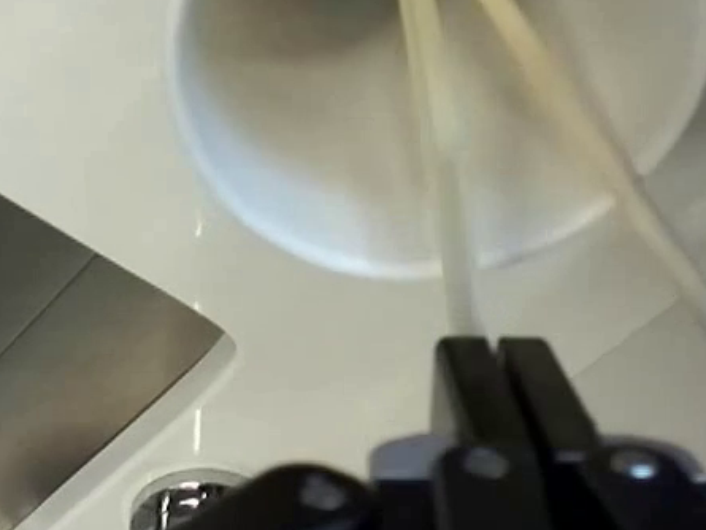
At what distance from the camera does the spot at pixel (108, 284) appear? around 21.8in
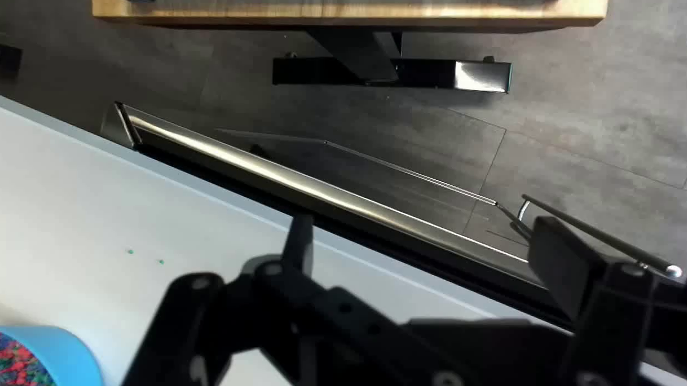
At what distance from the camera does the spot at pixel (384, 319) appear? around 3.5in
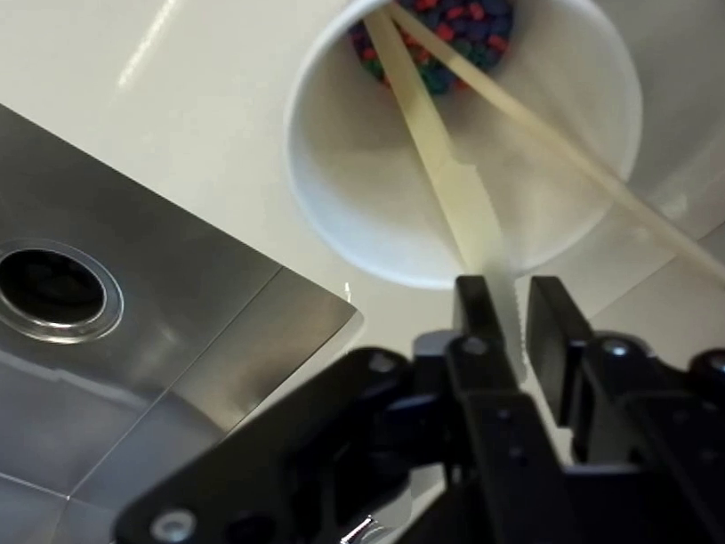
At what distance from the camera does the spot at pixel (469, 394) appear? around 4.1in
